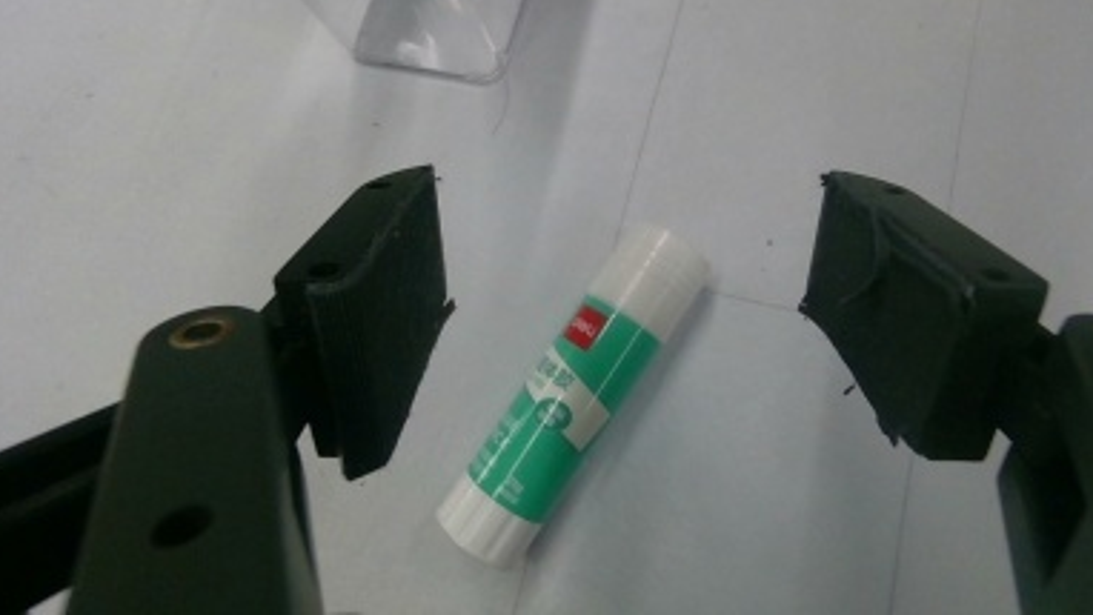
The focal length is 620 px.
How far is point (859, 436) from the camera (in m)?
0.166
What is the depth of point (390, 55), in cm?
21.9
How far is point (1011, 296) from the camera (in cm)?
7.3
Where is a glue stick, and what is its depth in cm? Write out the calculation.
Position in the image: (573, 396)
Edges: (466, 552), (680, 238)
Apparent size = sqrt((680 - 466)^2 + (552 - 238)^2) = 380 px
Actual size ≈ 9.7 cm
Distance from the camera = focal length * actual size / apparent size = 620 * 9.7 / 380 = 15.8 cm
